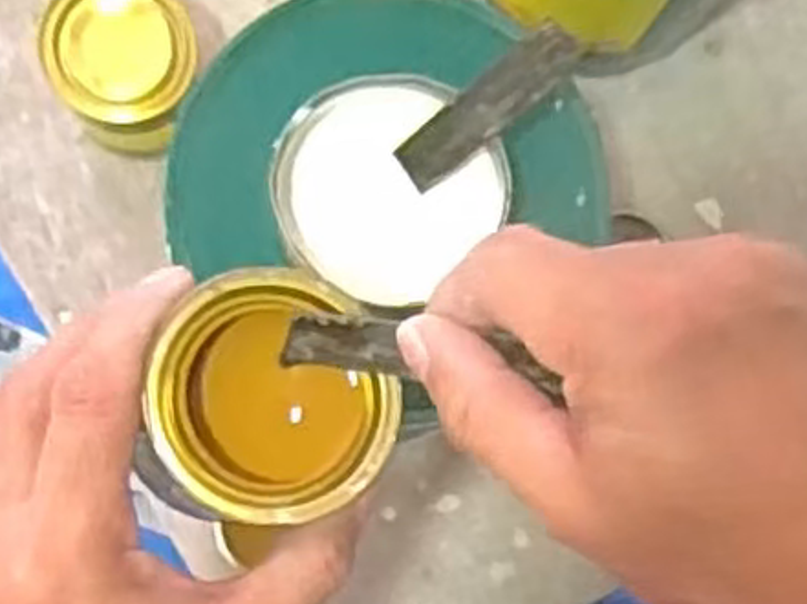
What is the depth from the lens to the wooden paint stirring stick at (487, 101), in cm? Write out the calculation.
Edges: (404, 173), (573, 39)
True size across the view ≈ 7.8 cm
Size in pixels = √((573 - 404)² + (173 - 39)²) = 216 px
Focal length ≈ 1240 px
Depth = focal length · true size / size in pixels = 1240 · 7.8 / 216 = 44.8 cm
